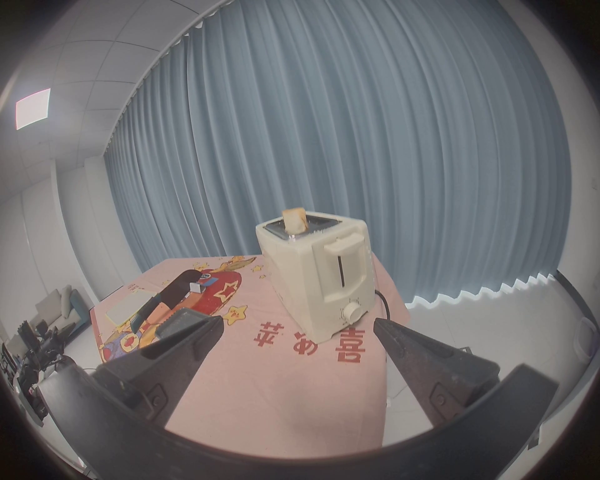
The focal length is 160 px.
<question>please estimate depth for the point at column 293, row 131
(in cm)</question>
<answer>84.2 cm</answer>
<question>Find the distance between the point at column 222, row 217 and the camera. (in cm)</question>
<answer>121.4 cm</answer>
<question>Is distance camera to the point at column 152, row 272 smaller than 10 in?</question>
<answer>no</answer>
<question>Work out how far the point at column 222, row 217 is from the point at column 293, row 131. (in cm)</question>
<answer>82.5 cm</answer>
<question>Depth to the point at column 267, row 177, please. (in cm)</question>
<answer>100.3 cm</answer>
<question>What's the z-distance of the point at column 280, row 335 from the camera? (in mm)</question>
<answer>252 mm</answer>
